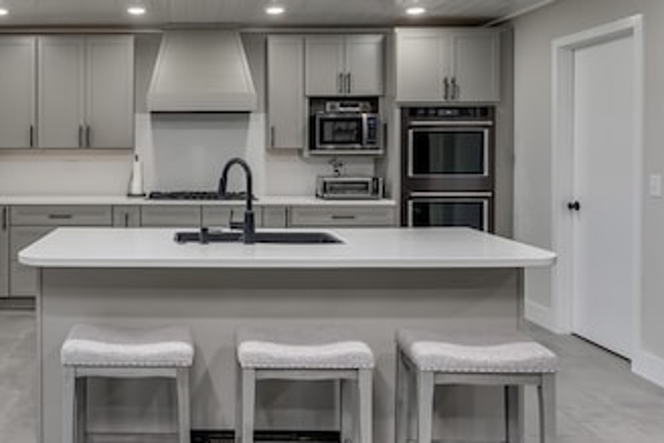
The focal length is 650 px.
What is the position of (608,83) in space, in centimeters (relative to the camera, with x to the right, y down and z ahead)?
(186, -95, 444)

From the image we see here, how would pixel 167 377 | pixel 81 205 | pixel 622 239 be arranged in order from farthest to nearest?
pixel 81 205
pixel 622 239
pixel 167 377

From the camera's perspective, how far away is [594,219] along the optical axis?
4.68 meters

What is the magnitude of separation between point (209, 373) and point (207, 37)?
11.3ft

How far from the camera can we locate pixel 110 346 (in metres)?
2.40

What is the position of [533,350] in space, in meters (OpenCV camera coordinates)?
(0.75, 0.48, 2.55)

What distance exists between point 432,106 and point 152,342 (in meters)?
3.71

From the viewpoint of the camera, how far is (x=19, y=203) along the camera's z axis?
5246mm

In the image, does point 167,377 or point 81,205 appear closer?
point 167,377

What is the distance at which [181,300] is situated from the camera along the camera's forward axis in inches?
112

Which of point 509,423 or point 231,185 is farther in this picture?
point 231,185

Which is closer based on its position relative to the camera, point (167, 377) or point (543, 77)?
point (167, 377)

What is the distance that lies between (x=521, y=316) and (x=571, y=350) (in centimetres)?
186

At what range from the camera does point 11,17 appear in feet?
16.5

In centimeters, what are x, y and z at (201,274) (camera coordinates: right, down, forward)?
(-58, 22, 284)

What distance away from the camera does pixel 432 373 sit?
2.48 meters

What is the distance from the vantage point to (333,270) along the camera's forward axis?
9.47 ft

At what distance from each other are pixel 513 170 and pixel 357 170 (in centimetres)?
136

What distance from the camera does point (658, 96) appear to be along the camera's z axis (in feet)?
12.5

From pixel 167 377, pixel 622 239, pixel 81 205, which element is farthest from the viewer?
pixel 81 205

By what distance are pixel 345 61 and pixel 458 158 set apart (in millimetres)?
1288

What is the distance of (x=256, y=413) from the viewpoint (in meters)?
2.96

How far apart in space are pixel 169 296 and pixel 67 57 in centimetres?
349
